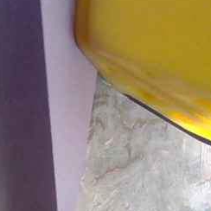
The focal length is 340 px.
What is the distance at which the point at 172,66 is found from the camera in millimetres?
65

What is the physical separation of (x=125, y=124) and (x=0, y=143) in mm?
77

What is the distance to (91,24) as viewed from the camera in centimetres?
7.0

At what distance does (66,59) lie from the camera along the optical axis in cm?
8.2

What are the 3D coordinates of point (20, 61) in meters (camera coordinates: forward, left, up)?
(0.074, 0.019, 0.010)

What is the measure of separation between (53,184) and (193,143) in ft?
0.615

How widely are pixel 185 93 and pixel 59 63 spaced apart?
29 millimetres

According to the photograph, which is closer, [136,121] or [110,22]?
[110,22]

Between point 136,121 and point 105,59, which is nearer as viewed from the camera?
point 105,59

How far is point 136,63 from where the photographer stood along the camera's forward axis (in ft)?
0.221

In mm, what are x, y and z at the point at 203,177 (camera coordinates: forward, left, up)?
(302, -84, -63)

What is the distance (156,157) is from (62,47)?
11.9cm

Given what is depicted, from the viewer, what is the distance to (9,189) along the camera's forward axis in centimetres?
7.7

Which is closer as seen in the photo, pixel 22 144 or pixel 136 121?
pixel 22 144

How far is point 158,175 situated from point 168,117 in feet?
0.300

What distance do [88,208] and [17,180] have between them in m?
0.046

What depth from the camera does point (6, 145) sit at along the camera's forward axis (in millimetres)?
75

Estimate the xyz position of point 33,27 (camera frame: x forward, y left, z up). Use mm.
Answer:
(75, 16, 17)

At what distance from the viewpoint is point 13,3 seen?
71mm

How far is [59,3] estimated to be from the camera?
7.4 cm

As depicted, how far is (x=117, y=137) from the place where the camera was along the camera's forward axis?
0.448ft
